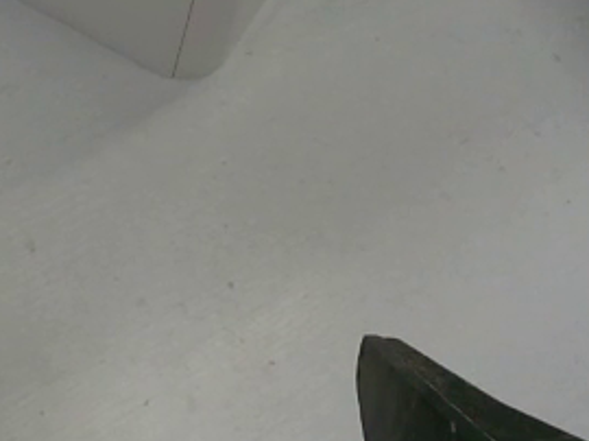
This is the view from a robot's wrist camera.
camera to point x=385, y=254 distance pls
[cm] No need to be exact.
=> 40
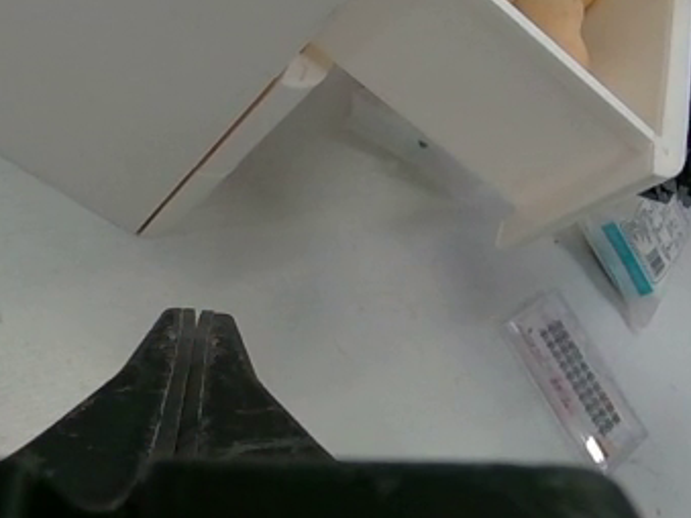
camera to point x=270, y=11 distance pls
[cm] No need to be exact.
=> 28
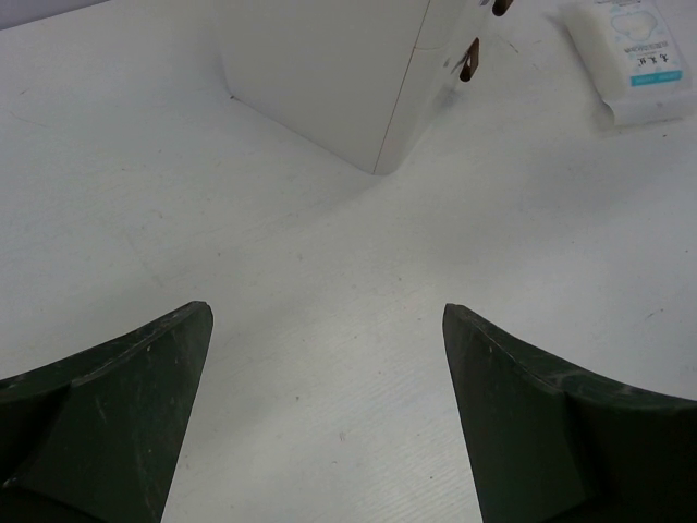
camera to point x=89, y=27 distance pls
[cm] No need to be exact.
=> 44
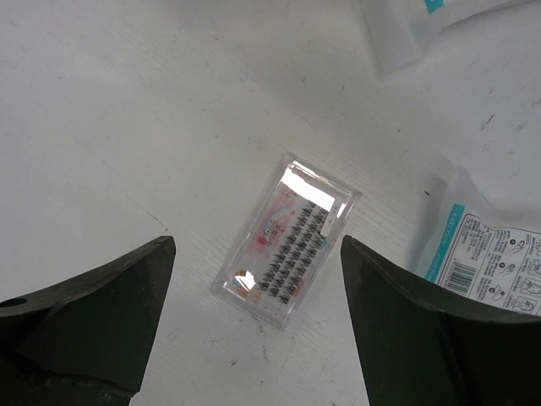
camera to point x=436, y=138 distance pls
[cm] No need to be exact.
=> 25
